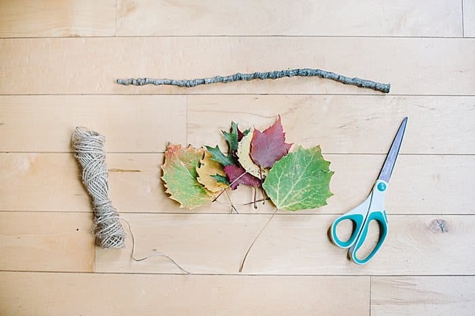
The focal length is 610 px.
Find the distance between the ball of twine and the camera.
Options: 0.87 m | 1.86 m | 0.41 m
0.87 m
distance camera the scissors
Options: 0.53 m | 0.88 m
0.88 m
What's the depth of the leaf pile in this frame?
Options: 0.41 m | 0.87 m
0.87 m
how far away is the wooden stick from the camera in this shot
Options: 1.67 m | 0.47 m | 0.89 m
0.89 m
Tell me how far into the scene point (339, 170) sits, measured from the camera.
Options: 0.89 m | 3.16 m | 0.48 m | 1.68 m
0.89 m
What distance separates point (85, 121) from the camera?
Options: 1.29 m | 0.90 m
0.90 m
